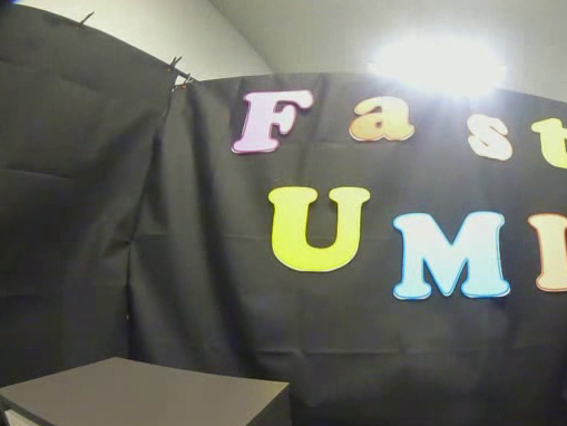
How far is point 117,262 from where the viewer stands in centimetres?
113.5

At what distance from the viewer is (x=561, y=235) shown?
3.044ft

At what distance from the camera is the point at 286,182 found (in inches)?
50.13

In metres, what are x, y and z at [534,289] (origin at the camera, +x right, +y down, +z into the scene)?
(0.752, 0.239, 0.892)

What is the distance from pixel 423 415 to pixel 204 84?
5.390 ft

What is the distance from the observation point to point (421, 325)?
0.946 meters

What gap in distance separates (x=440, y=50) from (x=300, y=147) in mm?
1896

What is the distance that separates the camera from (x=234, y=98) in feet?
4.737

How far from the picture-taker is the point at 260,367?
104.7 centimetres

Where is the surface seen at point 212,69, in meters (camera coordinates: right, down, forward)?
(-0.523, -1.046, 2.125)

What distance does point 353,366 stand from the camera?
0.959 metres

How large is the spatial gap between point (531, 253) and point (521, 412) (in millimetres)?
590

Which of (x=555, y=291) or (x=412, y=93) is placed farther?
(x=412, y=93)

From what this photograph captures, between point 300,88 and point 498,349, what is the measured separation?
1.321 metres

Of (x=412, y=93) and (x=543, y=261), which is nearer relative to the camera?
(x=543, y=261)

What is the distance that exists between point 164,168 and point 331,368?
973 millimetres

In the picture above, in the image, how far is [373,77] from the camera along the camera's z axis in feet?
4.570

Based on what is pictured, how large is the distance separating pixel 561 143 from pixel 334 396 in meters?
1.318

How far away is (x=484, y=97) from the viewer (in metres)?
1.236

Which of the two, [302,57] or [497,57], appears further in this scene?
[302,57]

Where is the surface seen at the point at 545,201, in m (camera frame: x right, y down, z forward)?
(0.844, -0.093, 0.994)

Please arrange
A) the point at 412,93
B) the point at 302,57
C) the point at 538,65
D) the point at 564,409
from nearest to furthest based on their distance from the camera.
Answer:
the point at 564,409 → the point at 412,93 → the point at 538,65 → the point at 302,57

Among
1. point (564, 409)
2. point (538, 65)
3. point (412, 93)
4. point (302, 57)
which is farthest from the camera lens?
point (302, 57)
